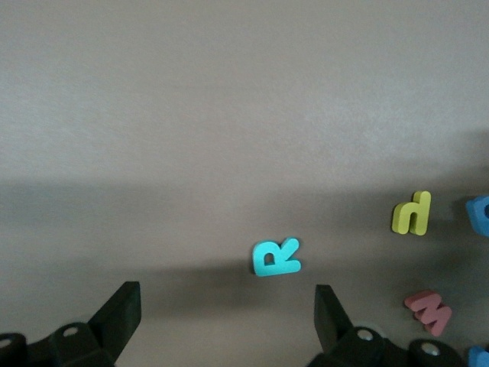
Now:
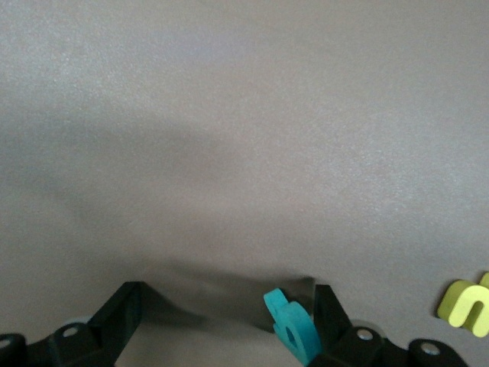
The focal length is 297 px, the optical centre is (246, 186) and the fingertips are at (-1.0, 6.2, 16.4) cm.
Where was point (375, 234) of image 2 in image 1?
[333, 192]
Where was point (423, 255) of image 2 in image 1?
[370, 195]
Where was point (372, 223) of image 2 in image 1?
[329, 186]
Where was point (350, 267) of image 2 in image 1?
[325, 219]
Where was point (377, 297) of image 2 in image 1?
[349, 232]
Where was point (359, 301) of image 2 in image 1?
[335, 241]
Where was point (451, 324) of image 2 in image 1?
[402, 233]
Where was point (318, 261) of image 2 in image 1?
[302, 223]
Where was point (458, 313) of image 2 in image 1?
[403, 224]
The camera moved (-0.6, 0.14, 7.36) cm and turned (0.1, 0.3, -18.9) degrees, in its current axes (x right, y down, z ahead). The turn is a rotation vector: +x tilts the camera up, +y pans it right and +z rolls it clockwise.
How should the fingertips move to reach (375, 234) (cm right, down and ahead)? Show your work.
In image 1: (333, 192)
Lens distortion: small
Without the rotation = (333, 192) rotated by (-0.1, -0.3, 18.9) degrees = (325, 220)
Disparity in x = 325 - 375 = -50 px
Pixels from centre = 325 - 246 = 79 px
Depth = (focal length · move right - pixels from centre · move ahead) / disparity = (297 · (-0.6) - 79 · 7.36) / (-50) = (-178.2 - 581.44) / (-50) = -759.64 / (-50) = 15.2 cm
Right of the camera = (x - centre x) · depth / focal length = (375 - 246) · 15.2 / 297 = 6.6 cm
Down from the camera = (y - centre y) · depth / focal length = (234 - 186) · 15.2 / 297 = 2.5 cm
From the fingertips = (right, down, depth) - fingertips = (6.6, 2.5, 15.2) - (-1.0, 6.2, 16.4) = (7.6, -3.7, -1.2) cm
Between the fingers? no
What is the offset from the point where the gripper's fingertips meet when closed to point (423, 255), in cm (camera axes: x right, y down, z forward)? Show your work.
In image 1: (370, 195)
Lens distortion: small
Without the rotation = (370, 195) rotated by (-0.1, -0.3, 18.9) degrees = (359, 235)
Disparity in x = 359 - 423 = -64 px
Pixels from centre = 359 - 246 = 113 px
Depth = (focal length · move right - pixels from centre · move ahead) / disparity = (297 · (-0.6) - 113 · 7.36) / (-64) = (-178.2 - 831.68) / (-64) = -1009.88 / (-64) = 15.8 cm
Right of the camera = (x - centre x) · depth / focal length = (423 - 246) · 15.8 / 297 = 9.4 cm
Down from the camera = (y - centre y) · depth / focal length = (255 - 186) · 15.8 / 297 = 3.7 cm
From the fingertips = (right, down, depth) - fingertips = (9.4, 3.7, 15.8) - (-1.0, 6.2, 16.4) = (10.4, -2.5, -0.6) cm
Between the fingers? no
